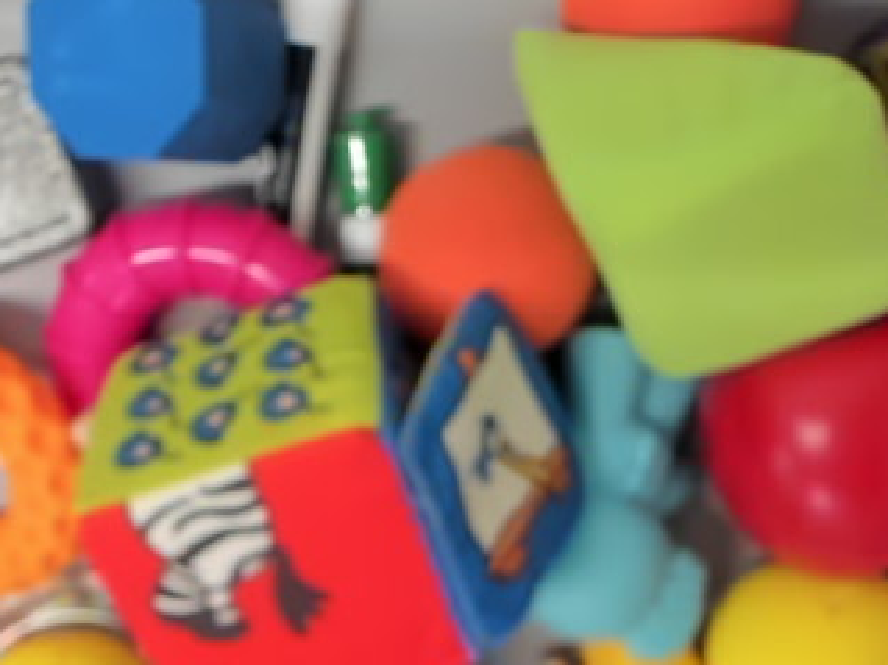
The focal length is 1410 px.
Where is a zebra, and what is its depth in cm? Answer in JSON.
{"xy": [249, 499], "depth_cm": 31.4}
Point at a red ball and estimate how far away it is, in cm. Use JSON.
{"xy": [853, 443], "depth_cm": 37.0}
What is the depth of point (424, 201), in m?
0.373
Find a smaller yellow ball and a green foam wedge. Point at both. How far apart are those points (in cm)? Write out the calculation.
Smaller yellow ball: pixel (819, 660), depth ~ 40.6 cm
Green foam wedge: pixel (736, 190), depth ~ 32.2 cm
Offset in the image plane ~ 12.4 cm
Depth offset = 40.6 - 32.2 = 8.4 cm
Distance = sqrt(offset in the image plane**2 + depth offset**2) = sqrt(12.4**2 + 8.4**2) = 15.0 cm
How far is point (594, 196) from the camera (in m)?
0.328
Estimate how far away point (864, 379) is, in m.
0.368
